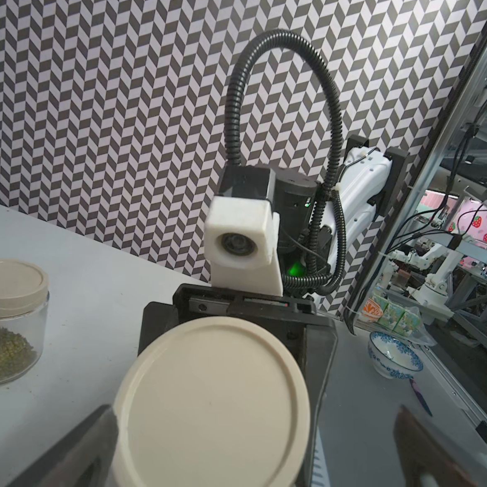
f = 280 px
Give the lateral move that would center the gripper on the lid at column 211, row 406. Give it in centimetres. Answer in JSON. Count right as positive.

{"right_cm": -1.1}

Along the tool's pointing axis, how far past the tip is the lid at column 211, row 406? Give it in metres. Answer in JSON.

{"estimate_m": 0.015}

